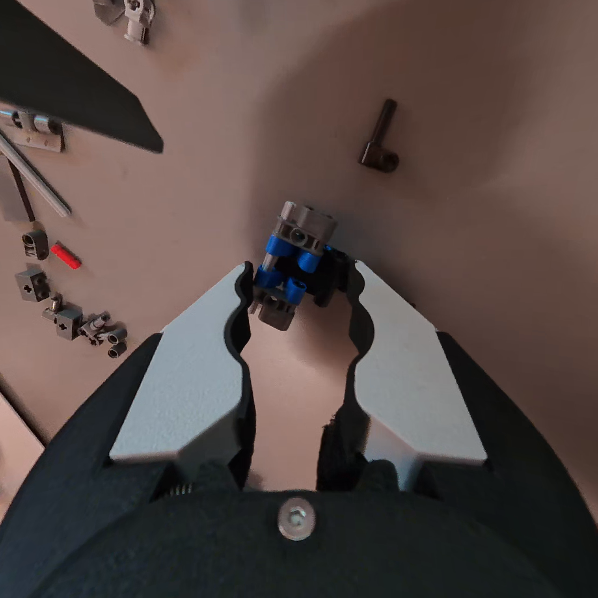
Query: Given 53mm, is the point at <584, 44> nearer the camera than that?
Result: Nope
Query: More than 400mm between the camera and the point at <81, 138>?
Result: Nope
Query: does the point at <296, 162> sit further than 100mm away from the lens
Result: Yep
